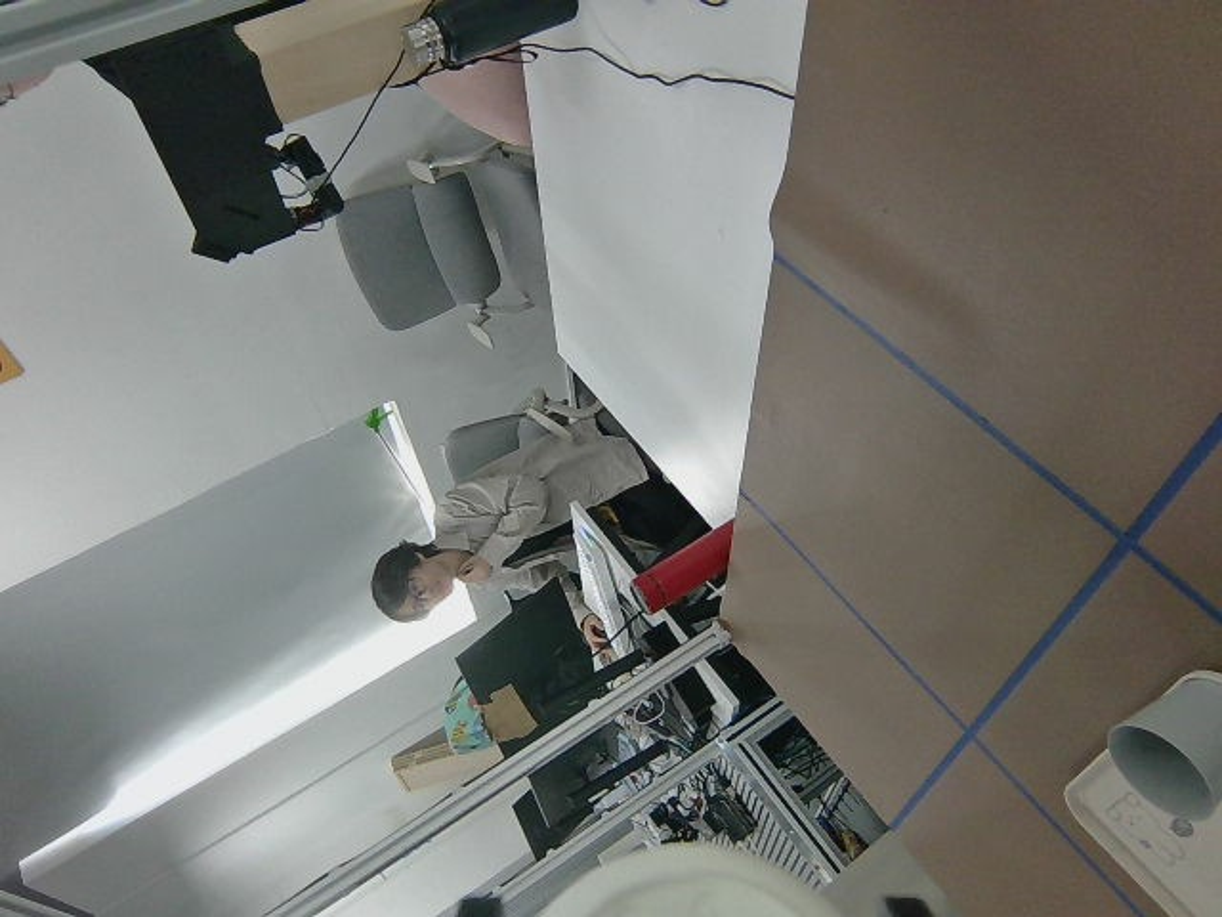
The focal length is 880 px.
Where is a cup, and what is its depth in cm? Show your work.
Position in the image: (1173, 782)
Edge pixels: (1164, 694), (1164, 810)
Span in pixels = 810 - 694 = 116 px
Real span ≈ 8.2 cm
Depth = focal length · real span / span in pixels = 880 · 8.2 / 116 = 62.2 cm
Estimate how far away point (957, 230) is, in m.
0.652
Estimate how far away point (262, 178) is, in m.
1.166
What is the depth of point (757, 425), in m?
1.059
